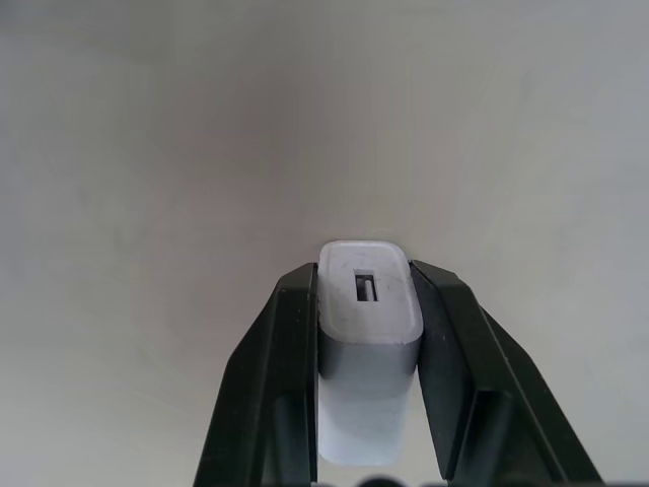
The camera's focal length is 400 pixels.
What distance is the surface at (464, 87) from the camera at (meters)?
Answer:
Roughly 0.085 m.
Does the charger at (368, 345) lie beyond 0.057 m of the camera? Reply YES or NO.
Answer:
YES
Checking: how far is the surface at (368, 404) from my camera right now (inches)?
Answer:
It's 3.5 in away.
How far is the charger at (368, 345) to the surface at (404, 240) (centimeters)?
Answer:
That's roughly 3.8 cm.
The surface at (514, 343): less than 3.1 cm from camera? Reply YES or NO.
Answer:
NO
